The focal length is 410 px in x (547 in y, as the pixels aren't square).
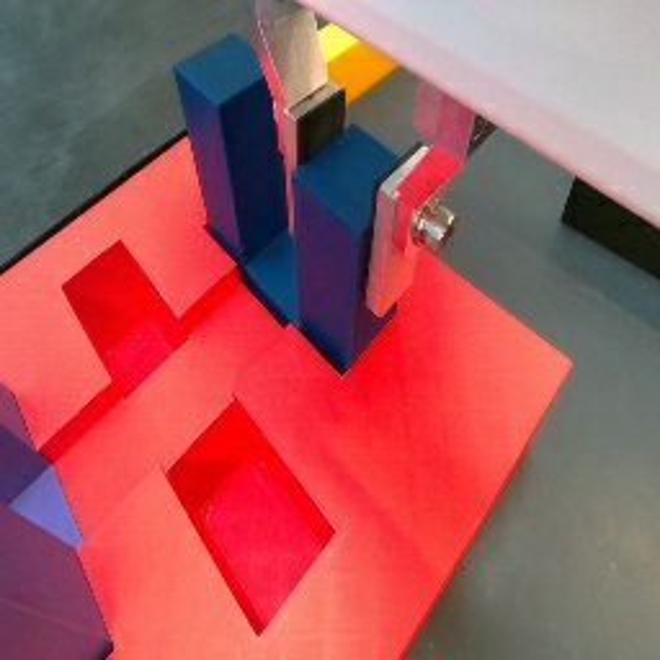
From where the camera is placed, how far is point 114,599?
0.131 meters

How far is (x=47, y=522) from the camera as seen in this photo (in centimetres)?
15.6

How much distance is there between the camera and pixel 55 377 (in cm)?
17.6

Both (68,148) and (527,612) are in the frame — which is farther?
(68,148)

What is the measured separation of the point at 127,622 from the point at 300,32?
0.487ft

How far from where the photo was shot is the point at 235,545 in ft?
0.588

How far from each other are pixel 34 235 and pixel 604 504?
0.376 metres

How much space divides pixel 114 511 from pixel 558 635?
6.82 inches

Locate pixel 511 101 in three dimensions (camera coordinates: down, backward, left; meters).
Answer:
(-0.028, -0.066, -0.031)

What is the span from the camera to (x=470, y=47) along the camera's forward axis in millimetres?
67

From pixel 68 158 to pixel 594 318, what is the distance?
0.368 meters

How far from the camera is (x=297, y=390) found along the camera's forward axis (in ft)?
0.526

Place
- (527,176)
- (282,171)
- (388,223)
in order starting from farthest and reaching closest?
1. (527,176)
2. (282,171)
3. (388,223)

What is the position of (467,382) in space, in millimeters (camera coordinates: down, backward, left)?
(14, -154, -56)

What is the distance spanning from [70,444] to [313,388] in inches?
4.14

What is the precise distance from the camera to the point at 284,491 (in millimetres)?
183

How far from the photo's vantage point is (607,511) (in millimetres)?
176

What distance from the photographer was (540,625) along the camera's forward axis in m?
0.160

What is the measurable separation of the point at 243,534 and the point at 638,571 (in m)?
0.166

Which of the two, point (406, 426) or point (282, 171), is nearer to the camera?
point (406, 426)

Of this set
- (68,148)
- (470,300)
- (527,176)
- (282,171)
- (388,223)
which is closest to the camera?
(388,223)

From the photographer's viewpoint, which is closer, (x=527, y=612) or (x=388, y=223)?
(x=388, y=223)

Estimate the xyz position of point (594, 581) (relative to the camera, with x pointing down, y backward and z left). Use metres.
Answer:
(0.077, -0.164, -0.112)
